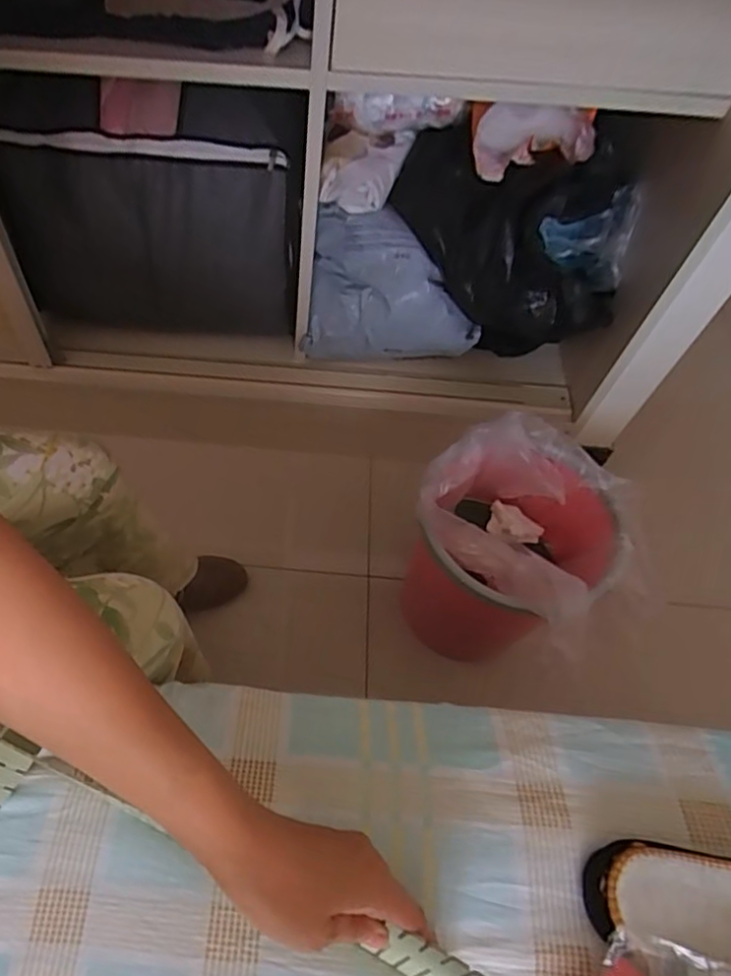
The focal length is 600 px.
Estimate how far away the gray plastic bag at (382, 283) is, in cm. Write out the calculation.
Endpoints: (308, 330), (480, 331)
Physical size ≈ 29.4 cm
Apparent size = sqrt((480 - 308)^2 + (331 - 330)^2) = 172 px
Distance from the camera = focal length * physical size / apparent size = 600 * 29.4 / 172 = 102.6 cm
